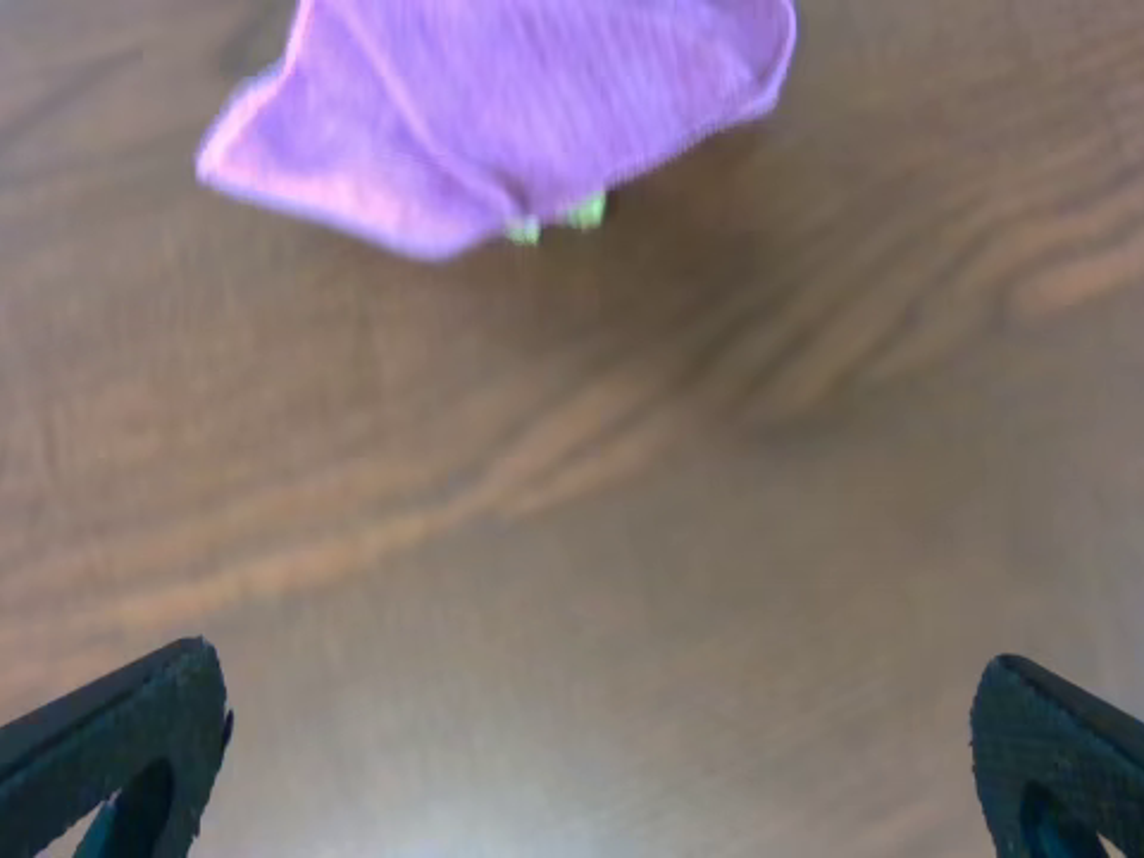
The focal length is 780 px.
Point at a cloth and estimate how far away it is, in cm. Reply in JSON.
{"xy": [444, 117], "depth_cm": 28.0}
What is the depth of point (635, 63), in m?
0.294
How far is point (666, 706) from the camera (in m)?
0.281
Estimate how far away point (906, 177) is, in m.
0.336
